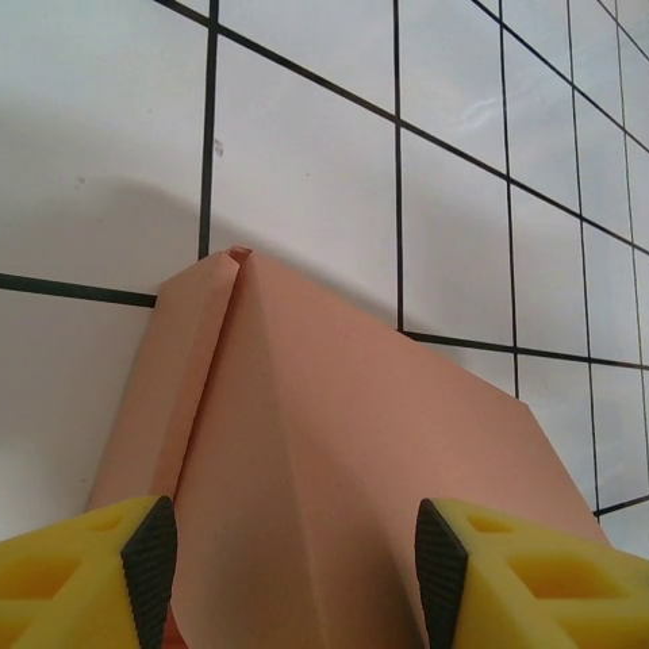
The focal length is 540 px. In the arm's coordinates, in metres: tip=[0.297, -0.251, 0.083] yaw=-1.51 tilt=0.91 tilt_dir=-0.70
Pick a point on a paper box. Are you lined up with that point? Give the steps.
Paper box: at (298, 426)
Where the gripper would land if it went straight down: (295, 522)
Offset right in the image ≈ 0.008 m
Offset up in the image ≈ 0.017 m
Image right, in the arm's axes = (cos(yaw), sin(yaw)) = (cos(-1.51), sin(-1.51)) = (0.061, -0.998)
Image up, in the arm's axes = (-sin(yaw), cos(yaw)) = (0.998, 0.061)
Move = offset right × image right + offset up × image up = 0.008 × (0.061, -0.998) + 0.017 × (0.998, 0.061) = (0.017, -0.007) m
Target = tip + move = (0.297, -0.251) + (0.017, -0.007) = (0.314, -0.258) m
Distance to move = √(0.017² + (-0.007)²) = 0.018 m
Lined up (within 0.02 m)? 0.018 < 0.02, so yes
